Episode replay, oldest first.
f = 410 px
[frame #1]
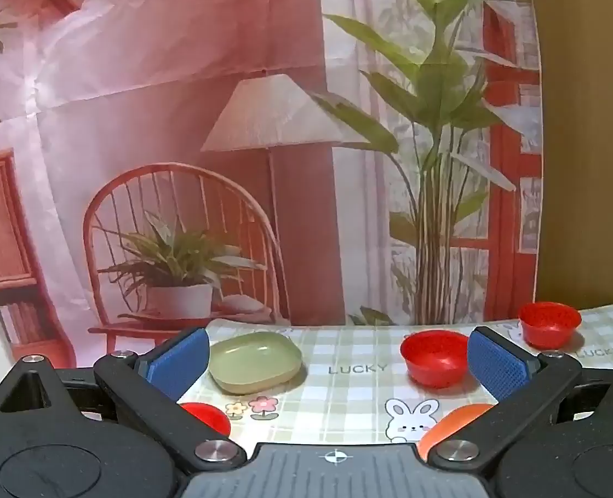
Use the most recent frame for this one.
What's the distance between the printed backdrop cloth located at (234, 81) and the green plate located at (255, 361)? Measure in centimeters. Straight line: 45 cm.
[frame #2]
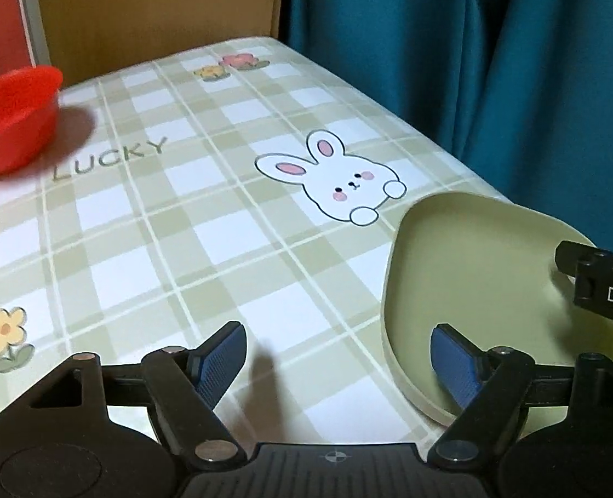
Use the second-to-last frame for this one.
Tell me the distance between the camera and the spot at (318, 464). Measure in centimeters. Maybe 6 cm.
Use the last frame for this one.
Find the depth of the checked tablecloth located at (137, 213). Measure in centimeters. 26 cm from the camera.
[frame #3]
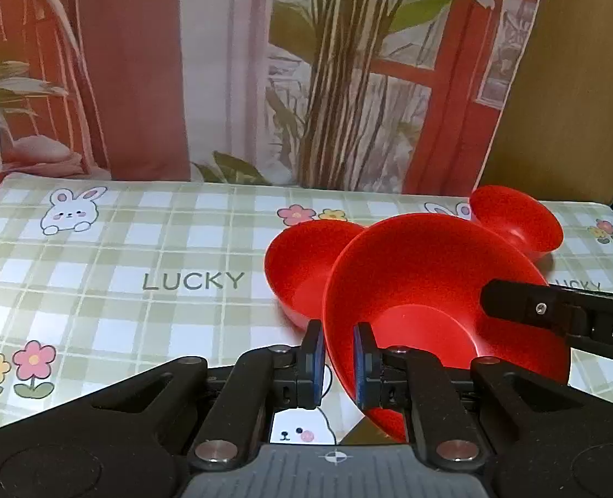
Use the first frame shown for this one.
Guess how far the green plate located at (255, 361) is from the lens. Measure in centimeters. Roughly 65 cm from the viewpoint.
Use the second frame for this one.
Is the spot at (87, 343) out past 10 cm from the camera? yes
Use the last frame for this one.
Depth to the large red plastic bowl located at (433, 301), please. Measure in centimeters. It's 21 cm away.
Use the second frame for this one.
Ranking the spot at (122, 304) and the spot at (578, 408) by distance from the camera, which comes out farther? It would be the spot at (122, 304).
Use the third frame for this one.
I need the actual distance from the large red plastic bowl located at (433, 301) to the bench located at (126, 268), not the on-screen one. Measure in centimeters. Close to 27 cm.
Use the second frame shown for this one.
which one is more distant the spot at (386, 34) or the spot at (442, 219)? The spot at (386, 34) sits farther back.
